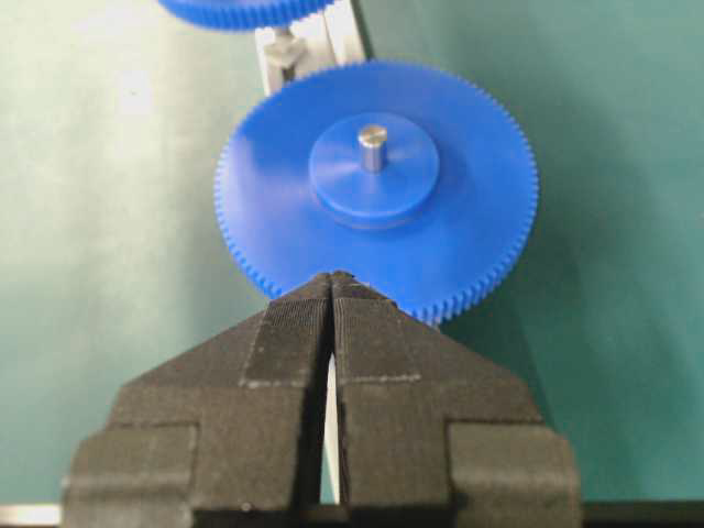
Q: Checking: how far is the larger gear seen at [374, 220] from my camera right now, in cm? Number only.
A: 31.8
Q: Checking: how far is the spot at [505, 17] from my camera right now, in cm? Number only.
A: 45.8
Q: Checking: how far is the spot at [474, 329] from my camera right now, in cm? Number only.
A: 35.5
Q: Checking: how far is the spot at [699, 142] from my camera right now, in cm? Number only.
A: 40.3
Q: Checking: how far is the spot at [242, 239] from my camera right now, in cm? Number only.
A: 32.5
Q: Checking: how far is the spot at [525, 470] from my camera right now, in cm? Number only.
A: 7.6
